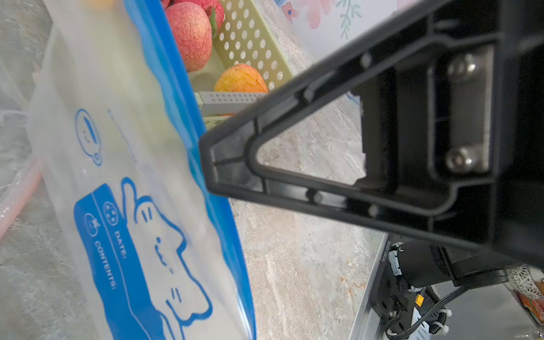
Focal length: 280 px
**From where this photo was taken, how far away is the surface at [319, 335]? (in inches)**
Roughly 11.4 in.

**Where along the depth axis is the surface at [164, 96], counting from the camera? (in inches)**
3.4 in or so.

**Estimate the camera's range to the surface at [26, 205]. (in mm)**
Maybe 185 mm.

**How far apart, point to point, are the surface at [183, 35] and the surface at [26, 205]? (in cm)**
Approximately 21.1 cm.

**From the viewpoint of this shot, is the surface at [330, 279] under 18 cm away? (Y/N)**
N

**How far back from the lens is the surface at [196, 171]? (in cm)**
The surface at [196, 171] sits about 8.4 cm away.

